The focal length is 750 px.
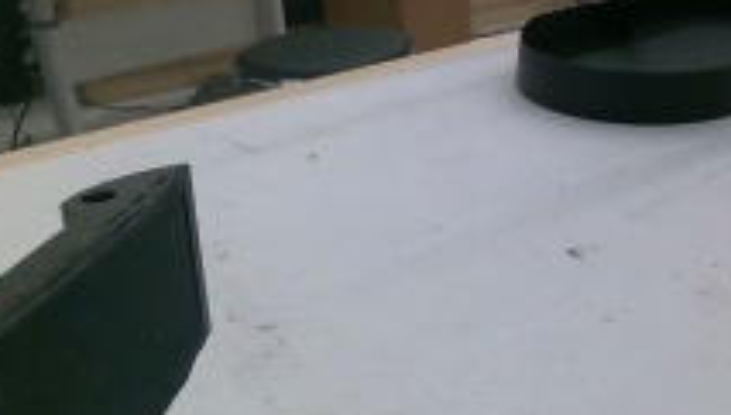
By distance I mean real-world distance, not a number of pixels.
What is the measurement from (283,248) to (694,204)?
0.174m

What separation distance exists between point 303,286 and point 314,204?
0.220 feet

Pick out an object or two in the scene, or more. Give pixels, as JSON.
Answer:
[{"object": "tray", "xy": [691, 63]}]

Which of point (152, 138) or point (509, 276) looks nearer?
point (509, 276)

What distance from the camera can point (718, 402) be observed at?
7.90 inches

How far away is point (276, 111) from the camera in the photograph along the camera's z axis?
0.450 meters

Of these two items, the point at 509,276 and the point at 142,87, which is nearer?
the point at 509,276

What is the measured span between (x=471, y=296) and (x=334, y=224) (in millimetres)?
80

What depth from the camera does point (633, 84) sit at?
37.9 centimetres

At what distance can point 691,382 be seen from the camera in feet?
0.687

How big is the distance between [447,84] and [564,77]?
0.310 ft

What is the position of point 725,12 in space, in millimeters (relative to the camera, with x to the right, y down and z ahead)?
(303, -164, 580)

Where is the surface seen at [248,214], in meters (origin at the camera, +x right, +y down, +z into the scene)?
(-0.049, 0.003, 0.335)

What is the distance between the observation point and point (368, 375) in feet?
0.756

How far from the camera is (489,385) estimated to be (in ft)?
0.720

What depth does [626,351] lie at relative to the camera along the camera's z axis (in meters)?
0.225

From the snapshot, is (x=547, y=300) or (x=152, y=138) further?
(x=152, y=138)

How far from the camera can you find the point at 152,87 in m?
2.184
